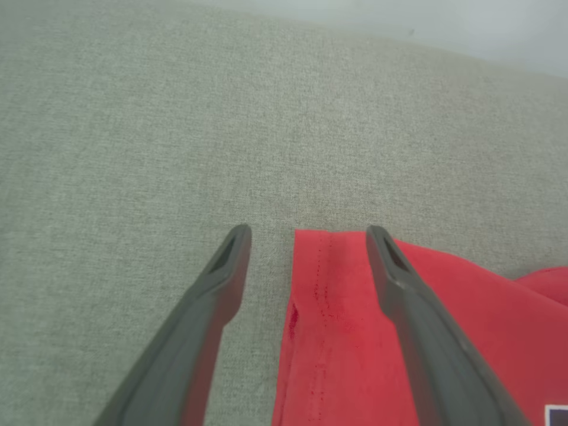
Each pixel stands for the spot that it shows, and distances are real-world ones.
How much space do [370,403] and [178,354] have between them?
117 millimetres

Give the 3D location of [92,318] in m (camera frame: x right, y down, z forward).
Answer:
(-0.091, 0.050, 0.135)

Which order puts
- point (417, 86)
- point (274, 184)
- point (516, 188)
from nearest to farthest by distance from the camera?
point (274, 184)
point (516, 188)
point (417, 86)

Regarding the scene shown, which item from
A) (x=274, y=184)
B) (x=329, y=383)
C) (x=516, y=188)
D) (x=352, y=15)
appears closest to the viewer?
(x=329, y=383)

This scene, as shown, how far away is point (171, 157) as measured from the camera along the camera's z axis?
0.562 feet

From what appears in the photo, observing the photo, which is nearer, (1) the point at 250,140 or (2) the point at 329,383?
(2) the point at 329,383

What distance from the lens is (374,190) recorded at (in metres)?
0.177

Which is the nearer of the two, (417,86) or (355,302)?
(355,302)

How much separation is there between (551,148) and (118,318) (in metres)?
0.331

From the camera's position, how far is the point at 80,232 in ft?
0.490

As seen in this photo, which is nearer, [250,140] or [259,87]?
[250,140]

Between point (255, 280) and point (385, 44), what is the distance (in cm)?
23.9

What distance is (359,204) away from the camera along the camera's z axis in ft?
0.565

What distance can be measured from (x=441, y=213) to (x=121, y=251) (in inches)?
7.39

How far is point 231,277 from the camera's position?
82mm

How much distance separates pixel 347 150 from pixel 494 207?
0.109m

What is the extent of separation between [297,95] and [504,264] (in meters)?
0.178

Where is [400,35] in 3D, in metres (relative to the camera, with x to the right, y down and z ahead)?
(0.169, -0.257, 0.405)

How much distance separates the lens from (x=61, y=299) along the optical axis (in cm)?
13.7

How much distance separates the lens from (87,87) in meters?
0.188

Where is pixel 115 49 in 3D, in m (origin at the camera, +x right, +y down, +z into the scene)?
(-0.119, -0.115, 0.205)

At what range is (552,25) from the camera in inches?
14.48

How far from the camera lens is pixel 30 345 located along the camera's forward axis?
129 mm
